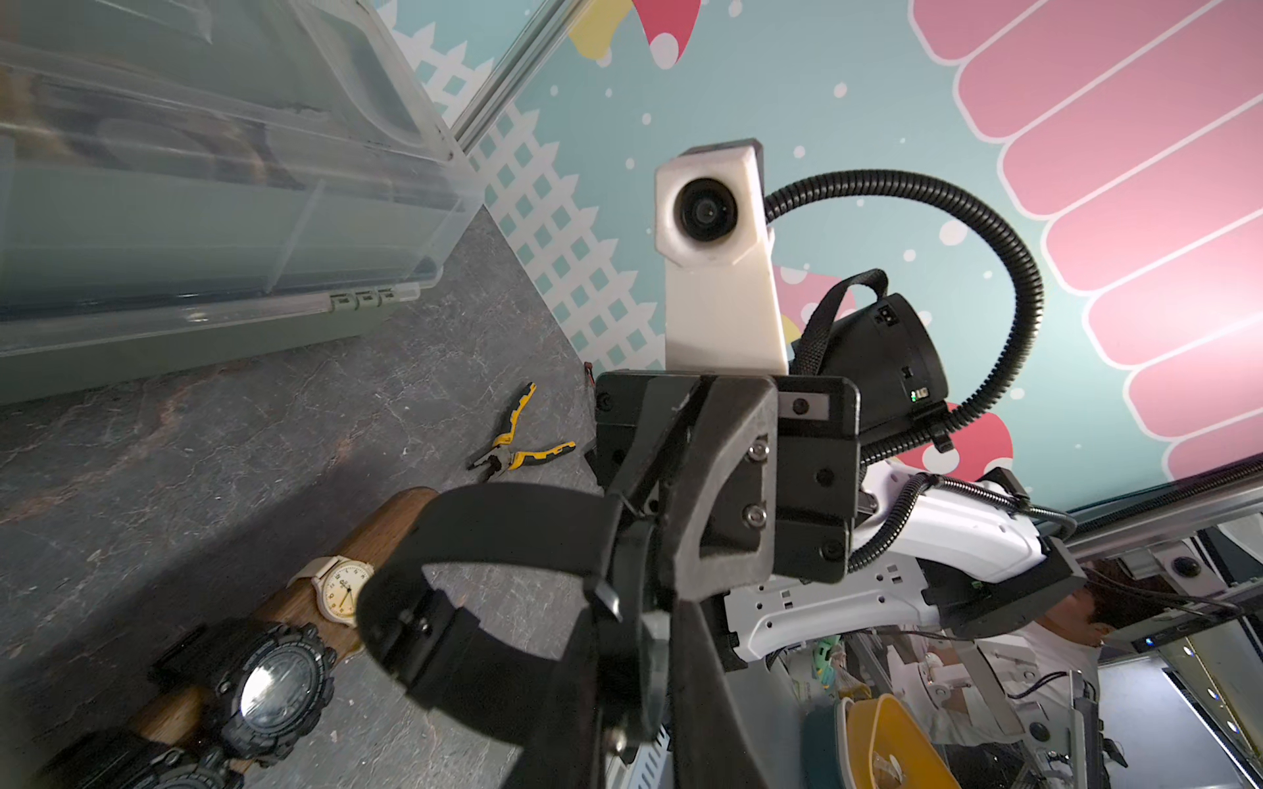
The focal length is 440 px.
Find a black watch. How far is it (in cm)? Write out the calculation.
Pixel: (260, 664)
Edges: (207, 625), (310, 731)
Size in pixels = sqrt((310 - 207)^2 + (731 - 625)^2) = 148 px
Actual size: about 7.3 cm
Distance = focal length * actual size / size in pixels = 440 * 7.3 / 148 = 21.7 cm
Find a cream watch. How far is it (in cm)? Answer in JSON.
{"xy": [335, 573], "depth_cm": 26.3}
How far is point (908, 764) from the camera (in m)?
0.70
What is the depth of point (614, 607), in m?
0.08
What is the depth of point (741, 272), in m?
0.15
